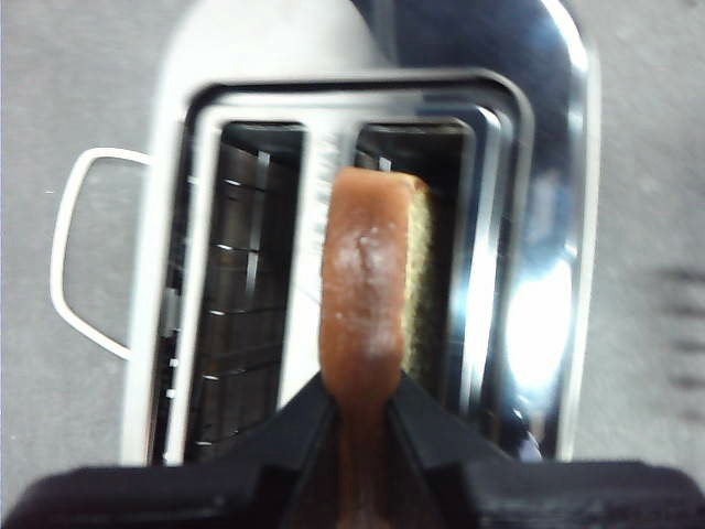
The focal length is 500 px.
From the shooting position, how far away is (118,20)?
1.459 feet

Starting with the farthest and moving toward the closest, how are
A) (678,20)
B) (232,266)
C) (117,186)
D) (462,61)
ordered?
(117,186) → (678,20) → (232,266) → (462,61)

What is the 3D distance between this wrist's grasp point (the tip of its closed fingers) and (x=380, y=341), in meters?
0.031

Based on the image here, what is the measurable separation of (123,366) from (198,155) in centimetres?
31.4

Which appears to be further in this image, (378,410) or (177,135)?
(177,135)

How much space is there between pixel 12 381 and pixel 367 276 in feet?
1.736

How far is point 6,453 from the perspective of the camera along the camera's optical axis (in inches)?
19.24

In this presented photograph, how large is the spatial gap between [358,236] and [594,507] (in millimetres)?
59

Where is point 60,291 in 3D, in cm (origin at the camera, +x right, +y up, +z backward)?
(-27.7, -2.4, -46.4)

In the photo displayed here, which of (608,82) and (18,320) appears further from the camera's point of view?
(18,320)

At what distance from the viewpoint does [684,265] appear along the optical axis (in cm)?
28.2

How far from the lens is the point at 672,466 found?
0.923 feet

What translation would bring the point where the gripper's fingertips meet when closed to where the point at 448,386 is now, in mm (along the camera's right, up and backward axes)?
(25, -6, -24)

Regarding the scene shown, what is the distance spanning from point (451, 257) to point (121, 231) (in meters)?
0.361

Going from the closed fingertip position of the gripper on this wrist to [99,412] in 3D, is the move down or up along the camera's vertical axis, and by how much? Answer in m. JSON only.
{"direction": "down", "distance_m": 0.100}

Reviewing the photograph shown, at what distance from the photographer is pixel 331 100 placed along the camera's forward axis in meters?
0.163

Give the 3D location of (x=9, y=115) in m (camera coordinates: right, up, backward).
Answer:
(-0.348, 0.149, -0.496)

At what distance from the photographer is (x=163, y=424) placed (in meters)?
0.189

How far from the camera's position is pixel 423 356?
0.540 feet

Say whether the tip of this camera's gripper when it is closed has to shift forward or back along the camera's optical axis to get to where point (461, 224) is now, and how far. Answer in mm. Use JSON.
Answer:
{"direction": "forward", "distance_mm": 24}

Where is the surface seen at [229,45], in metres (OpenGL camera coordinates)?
(-0.046, 0.077, -0.176)

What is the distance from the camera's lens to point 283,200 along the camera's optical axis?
22.4cm

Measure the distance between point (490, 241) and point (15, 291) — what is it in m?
0.508

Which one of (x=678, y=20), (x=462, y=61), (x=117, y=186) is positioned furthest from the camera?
(x=117, y=186)

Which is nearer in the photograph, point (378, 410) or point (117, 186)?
point (378, 410)

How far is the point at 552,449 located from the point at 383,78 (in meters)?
0.119

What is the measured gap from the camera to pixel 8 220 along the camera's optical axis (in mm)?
494
